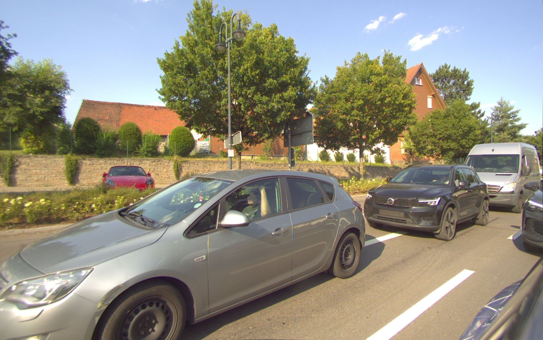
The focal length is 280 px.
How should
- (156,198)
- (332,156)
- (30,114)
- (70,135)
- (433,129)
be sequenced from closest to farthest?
(156,198)
(30,114)
(70,135)
(433,129)
(332,156)

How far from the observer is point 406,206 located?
605cm

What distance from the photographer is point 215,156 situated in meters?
25.4

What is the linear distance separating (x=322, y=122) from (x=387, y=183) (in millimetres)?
11797

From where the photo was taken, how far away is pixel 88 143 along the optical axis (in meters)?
20.0

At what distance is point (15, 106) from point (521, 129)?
182 feet

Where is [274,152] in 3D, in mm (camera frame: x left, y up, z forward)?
(-648, 1388, 28467)

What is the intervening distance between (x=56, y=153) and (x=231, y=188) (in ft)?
72.8

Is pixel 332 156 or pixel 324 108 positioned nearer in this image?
pixel 324 108

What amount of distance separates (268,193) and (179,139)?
20.5 meters

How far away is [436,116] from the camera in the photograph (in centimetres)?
2383

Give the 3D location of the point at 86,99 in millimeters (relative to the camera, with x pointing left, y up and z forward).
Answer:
(25599, 9124, 39663)

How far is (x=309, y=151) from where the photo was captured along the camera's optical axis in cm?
3021

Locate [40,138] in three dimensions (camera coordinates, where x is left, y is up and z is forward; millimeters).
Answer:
(15558, 1847, 19170)

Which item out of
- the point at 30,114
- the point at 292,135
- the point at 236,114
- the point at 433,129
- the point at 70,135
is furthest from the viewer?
the point at 433,129

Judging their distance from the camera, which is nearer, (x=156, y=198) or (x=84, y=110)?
(x=156, y=198)

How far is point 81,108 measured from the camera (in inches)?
1481

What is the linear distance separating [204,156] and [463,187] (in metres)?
20.8

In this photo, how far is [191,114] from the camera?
13.2m

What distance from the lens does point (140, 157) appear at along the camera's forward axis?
2135 centimetres

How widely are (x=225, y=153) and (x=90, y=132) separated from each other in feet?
35.1

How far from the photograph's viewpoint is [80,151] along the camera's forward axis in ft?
66.2

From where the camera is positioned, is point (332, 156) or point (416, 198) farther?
point (332, 156)
